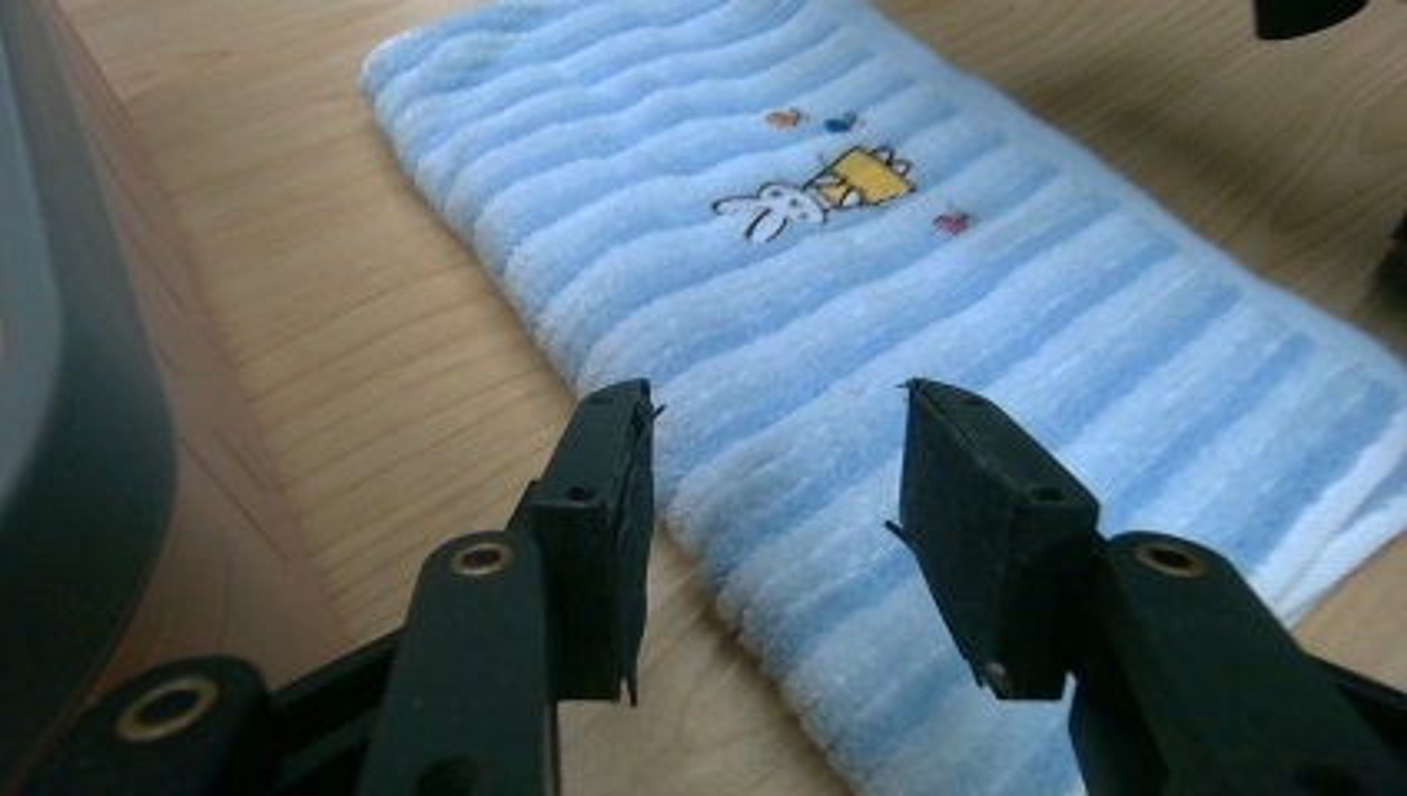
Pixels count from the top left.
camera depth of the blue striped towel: 180 millimeters
